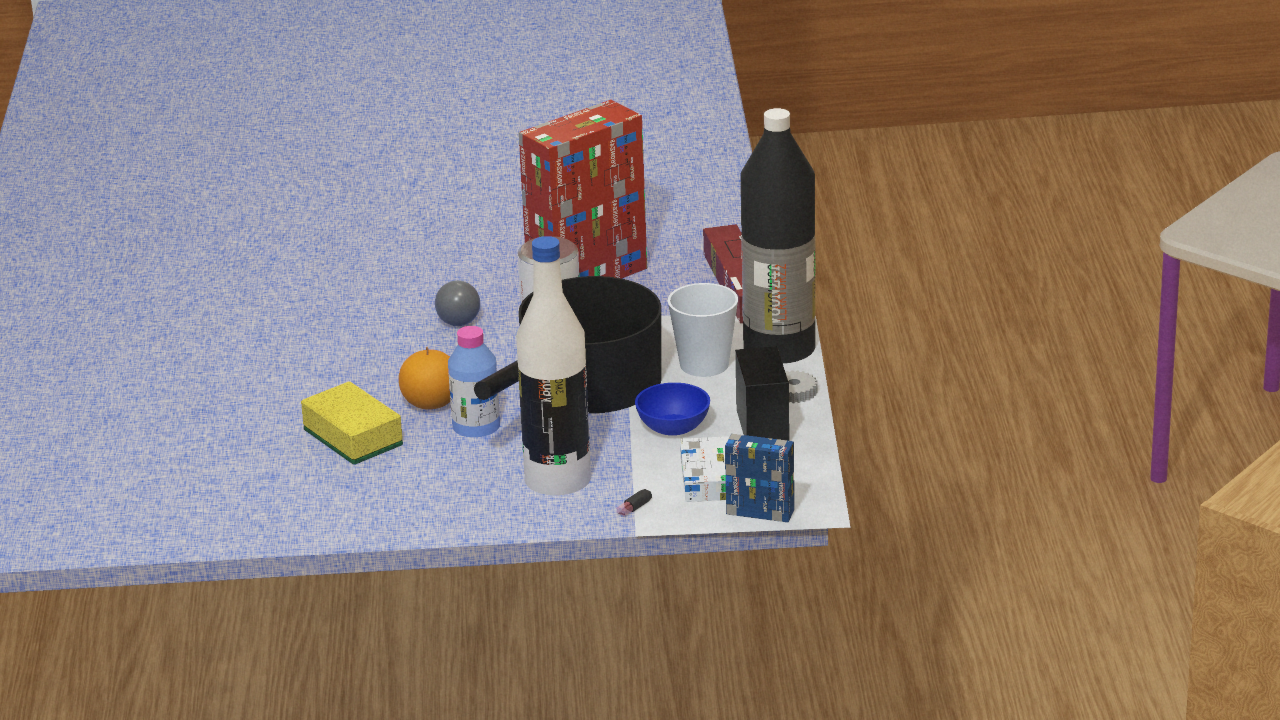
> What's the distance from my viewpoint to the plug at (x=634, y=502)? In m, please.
3.46 meters
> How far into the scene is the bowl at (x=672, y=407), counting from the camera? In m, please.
3.64 meters
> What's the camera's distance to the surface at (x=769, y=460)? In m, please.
3.40 meters
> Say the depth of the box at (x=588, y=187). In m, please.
3.85 meters
